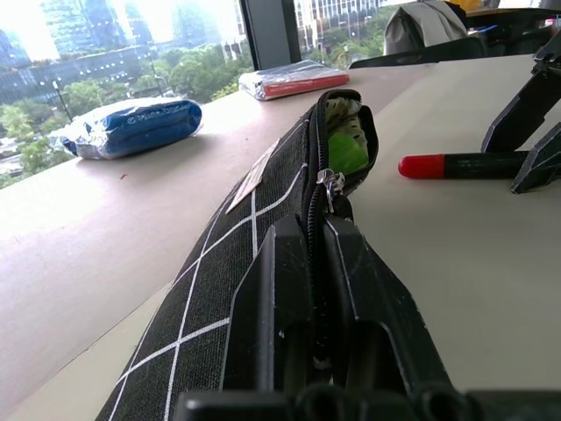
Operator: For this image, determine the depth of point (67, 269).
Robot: 249 millimeters
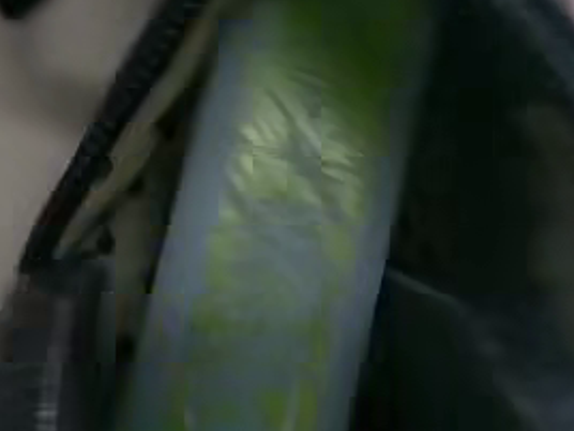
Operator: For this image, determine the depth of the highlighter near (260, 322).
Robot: 86 millimeters
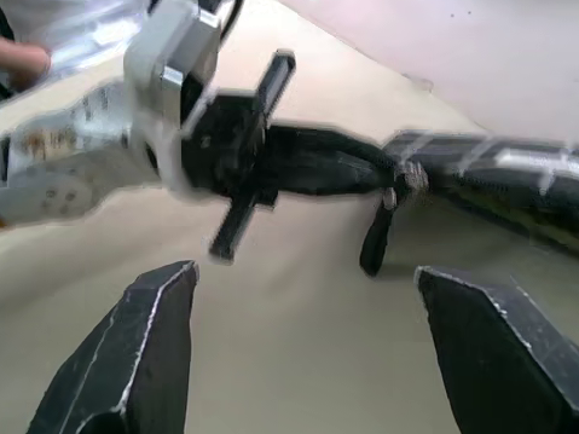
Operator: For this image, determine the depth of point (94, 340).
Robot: 67 millimeters
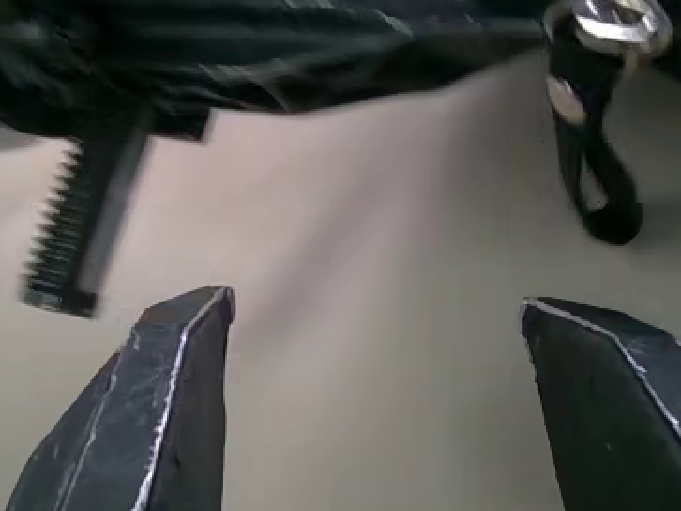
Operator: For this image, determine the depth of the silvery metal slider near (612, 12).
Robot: 93 millimeters
